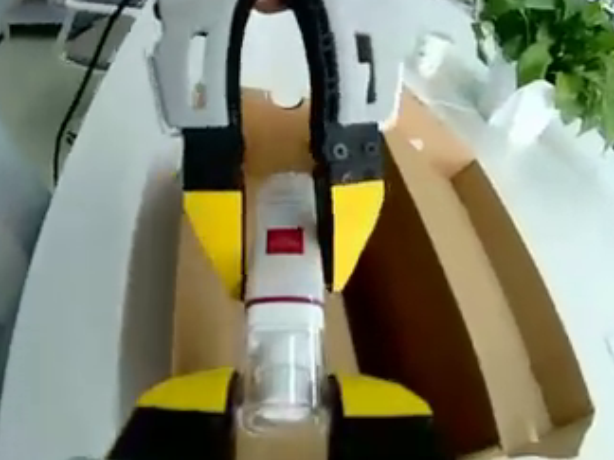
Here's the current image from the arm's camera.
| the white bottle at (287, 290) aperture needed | 2.7 cm |
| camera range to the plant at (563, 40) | 46.7 cm |
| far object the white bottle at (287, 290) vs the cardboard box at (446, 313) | the cardboard box |
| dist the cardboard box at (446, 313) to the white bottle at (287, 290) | 12.9 cm |
